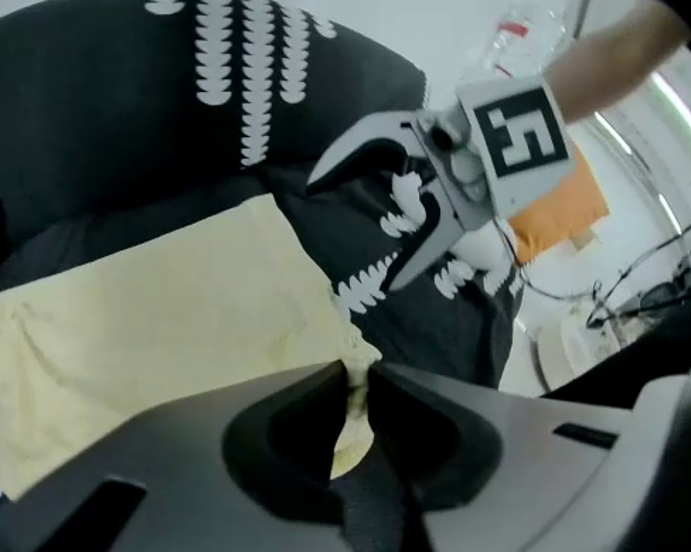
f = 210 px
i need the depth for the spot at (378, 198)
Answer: Depth: 400mm.
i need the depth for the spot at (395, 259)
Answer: Depth: 182mm.
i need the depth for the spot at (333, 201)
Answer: Depth: 346mm.
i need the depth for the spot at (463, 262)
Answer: Depth: 360mm.
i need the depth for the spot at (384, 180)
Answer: Depth: 447mm.
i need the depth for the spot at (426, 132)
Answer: Depth: 133mm.
